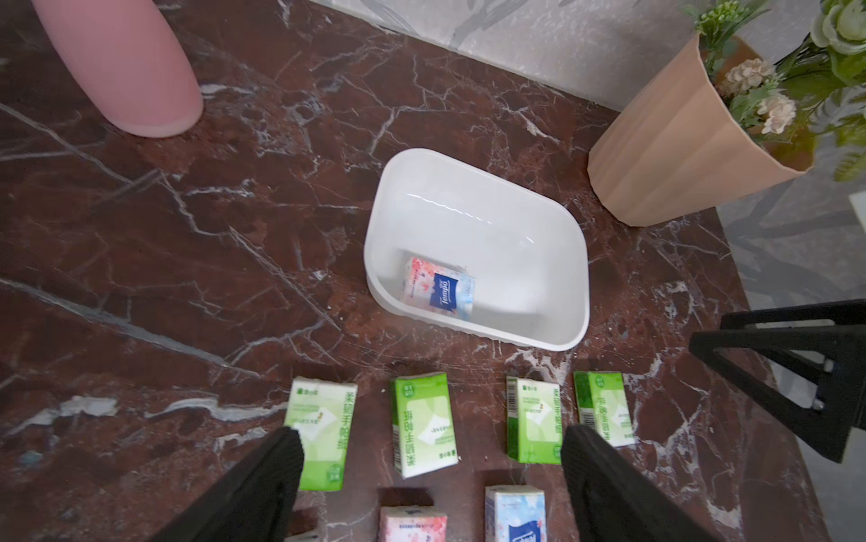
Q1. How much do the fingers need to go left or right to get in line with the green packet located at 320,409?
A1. 0.089 meters left.

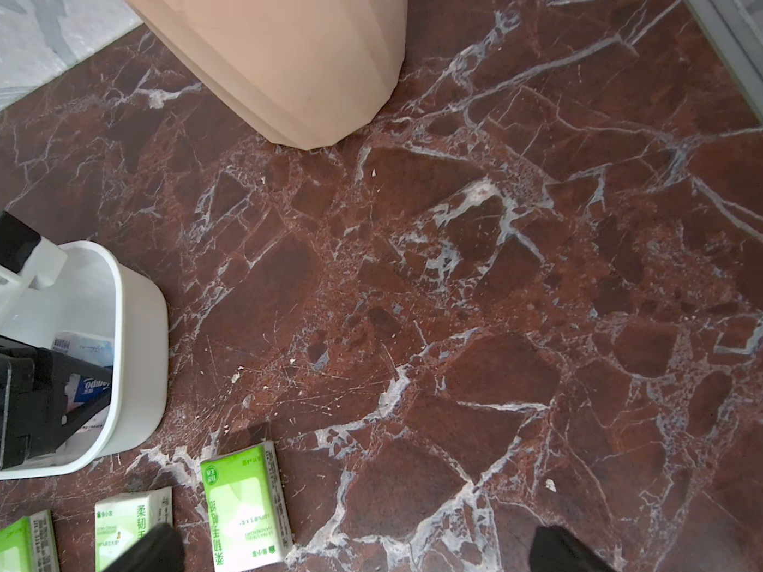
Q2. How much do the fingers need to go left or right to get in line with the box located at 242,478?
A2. 0.081 meters left.

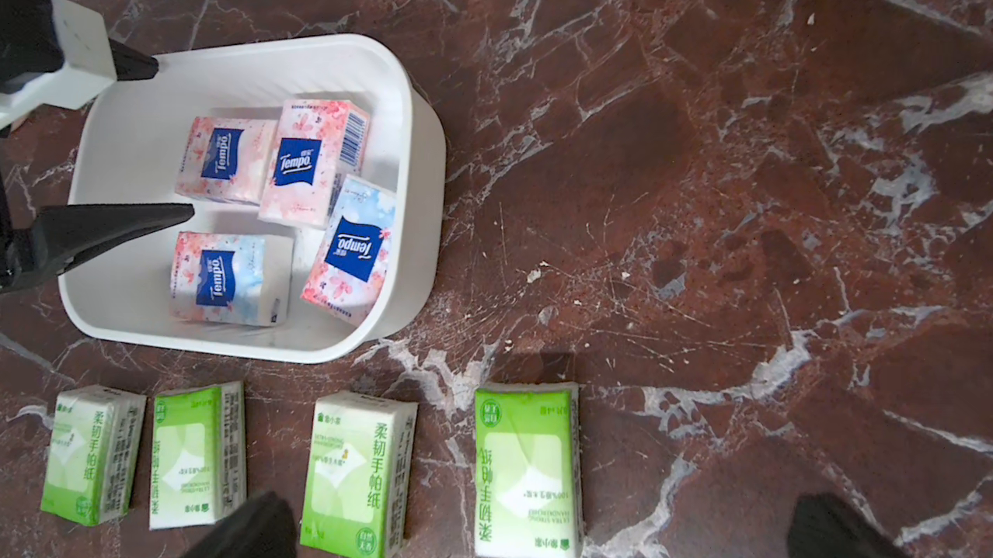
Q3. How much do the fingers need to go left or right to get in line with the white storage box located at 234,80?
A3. 0.205 meters left.

